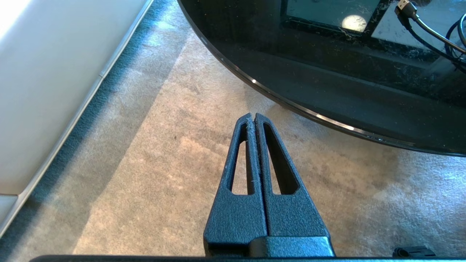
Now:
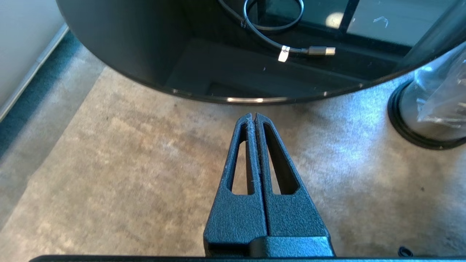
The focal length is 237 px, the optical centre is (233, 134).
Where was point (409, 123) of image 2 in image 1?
out of view
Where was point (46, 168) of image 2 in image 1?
[109, 193]
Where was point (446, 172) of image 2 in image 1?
out of view
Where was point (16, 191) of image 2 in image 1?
[77, 219]
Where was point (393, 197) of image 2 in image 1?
out of view
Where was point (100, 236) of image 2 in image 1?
out of view
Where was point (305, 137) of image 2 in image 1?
[407, 161]
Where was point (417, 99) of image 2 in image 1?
out of view
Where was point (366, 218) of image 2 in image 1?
out of view
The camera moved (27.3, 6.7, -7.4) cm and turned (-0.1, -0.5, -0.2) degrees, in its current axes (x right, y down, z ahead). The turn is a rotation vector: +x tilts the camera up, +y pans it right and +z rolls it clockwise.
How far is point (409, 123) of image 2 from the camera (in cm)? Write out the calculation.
Same point in image 1: out of view, so can't triangulate
Estimated depth ≈ 64.5 cm
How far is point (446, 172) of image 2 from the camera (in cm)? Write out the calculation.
Same point in image 1: out of view, so can't triangulate
Estimated depth ≈ 63.8 cm
